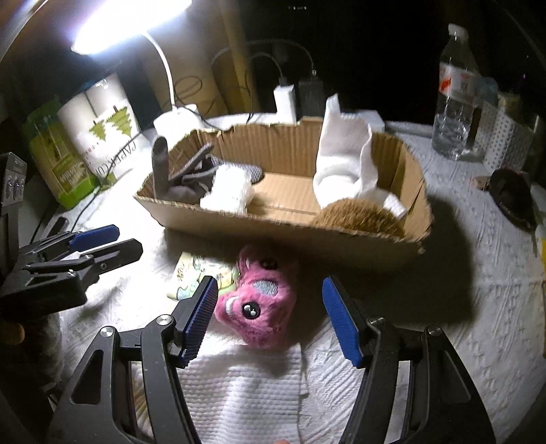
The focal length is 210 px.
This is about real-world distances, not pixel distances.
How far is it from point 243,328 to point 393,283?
127 millimetres

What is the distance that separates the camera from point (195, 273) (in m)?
0.161

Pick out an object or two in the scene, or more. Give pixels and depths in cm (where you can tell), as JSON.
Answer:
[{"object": "cardboard box", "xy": [280, 234], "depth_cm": 13.9}, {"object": "pink furry plush", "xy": [263, 301], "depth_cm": 12.8}, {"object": "perforated white basket", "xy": [505, 137]}, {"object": "water bottle", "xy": [456, 92]}]

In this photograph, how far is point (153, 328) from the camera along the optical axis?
0.213ft

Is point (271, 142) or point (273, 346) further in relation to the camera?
point (271, 142)

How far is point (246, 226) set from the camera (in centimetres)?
14.6

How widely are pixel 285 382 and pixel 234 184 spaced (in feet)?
0.602

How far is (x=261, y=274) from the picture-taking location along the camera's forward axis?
5.54 inches

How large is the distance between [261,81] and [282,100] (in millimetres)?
274

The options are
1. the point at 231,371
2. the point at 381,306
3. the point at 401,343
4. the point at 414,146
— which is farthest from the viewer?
the point at 414,146

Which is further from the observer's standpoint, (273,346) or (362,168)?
(362,168)

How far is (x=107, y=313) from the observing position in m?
0.169

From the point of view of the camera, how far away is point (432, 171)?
0.740ft

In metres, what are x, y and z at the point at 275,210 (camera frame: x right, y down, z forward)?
(0.006, -0.013, 0.224)

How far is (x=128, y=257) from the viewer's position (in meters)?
0.133

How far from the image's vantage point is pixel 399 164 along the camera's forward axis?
18.3 cm

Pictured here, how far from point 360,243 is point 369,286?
6.1 centimetres

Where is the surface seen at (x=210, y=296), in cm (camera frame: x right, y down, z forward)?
(-3.2, 3.9, 10.2)
